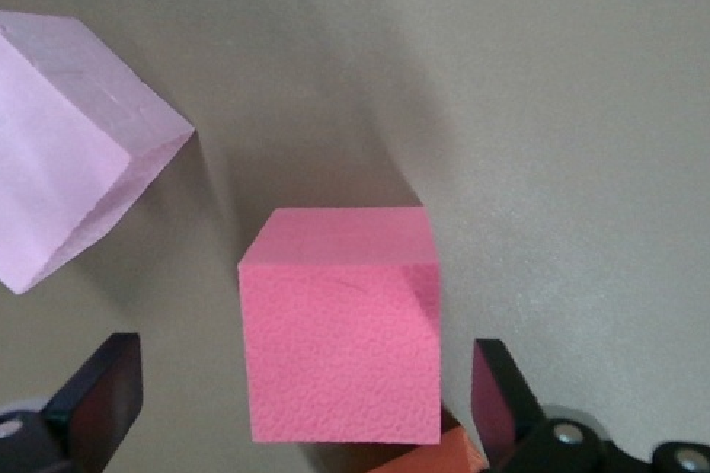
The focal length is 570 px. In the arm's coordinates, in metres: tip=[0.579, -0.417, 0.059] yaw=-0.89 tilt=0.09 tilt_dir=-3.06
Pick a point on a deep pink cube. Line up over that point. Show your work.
Deep pink cube: pixel (342, 345)
Where the gripper would land: (309, 361)
Error right in the picture ≈ 0.009 m
Error up in the picture ≈ 0.005 m
Picture right, in the arm's axes = (cos(yaw), sin(yaw)) = (cos(-0.89), sin(-0.89)) = (0.629, -0.777)
Picture up, in the arm's axes = (-sin(yaw), cos(yaw)) = (0.777, 0.629)
Move = error right × picture right + error up × picture up = 0.009 × (0.629, -0.777) + 0.005 × (0.777, 0.629) = (0.010, -0.004) m
Goal = tip + move = (0.579, -0.417) + (0.010, -0.004) = (0.589, -0.421) m
Distance to move = √(0.010² + (-0.004)²) = 0.011 m
Already lined up (within 0.02 m)? 0.011 < 0.02, so yes
